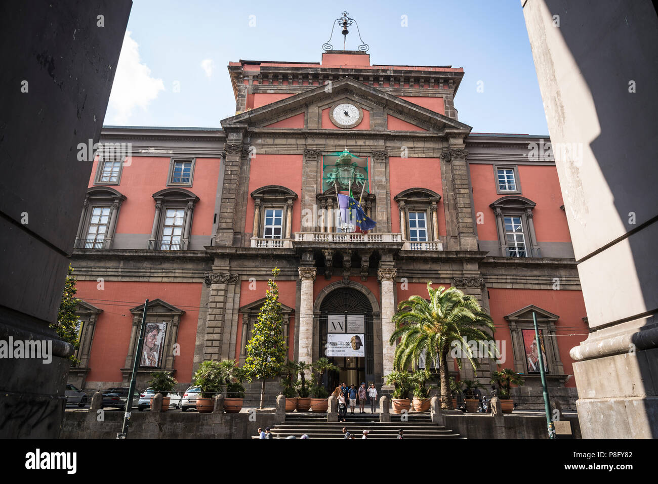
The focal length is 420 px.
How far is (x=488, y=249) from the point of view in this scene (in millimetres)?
26203

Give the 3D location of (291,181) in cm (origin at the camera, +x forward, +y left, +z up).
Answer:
(2705, 244, 393)

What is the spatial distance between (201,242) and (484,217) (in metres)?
18.0

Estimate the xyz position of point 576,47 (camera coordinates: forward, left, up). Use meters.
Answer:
(4.46, -2.64, 2.08)

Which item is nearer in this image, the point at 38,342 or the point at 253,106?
the point at 38,342

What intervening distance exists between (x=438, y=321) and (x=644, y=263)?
15.1 meters

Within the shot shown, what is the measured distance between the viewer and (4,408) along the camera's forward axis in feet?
8.55

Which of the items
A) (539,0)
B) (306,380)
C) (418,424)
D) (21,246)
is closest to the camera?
(21,246)

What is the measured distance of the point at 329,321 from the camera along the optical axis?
2361 cm

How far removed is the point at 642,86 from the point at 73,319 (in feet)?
73.0

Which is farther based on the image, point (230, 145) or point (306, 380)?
point (230, 145)

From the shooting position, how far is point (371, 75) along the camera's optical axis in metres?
31.1

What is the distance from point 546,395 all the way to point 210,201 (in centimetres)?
2121

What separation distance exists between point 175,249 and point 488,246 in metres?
19.4

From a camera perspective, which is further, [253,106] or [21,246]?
[253,106]

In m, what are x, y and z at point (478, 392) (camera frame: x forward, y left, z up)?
(20.19, -7.19, -7.28)

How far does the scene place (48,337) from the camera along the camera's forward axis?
10.8 feet

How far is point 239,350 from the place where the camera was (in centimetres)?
2284

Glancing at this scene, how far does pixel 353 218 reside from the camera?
23.6 meters

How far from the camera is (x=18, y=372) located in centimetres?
281

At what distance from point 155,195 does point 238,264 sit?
744 cm

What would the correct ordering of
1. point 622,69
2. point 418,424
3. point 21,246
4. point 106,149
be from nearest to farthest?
point 21,246, point 622,69, point 418,424, point 106,149

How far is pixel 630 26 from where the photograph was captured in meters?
3.56
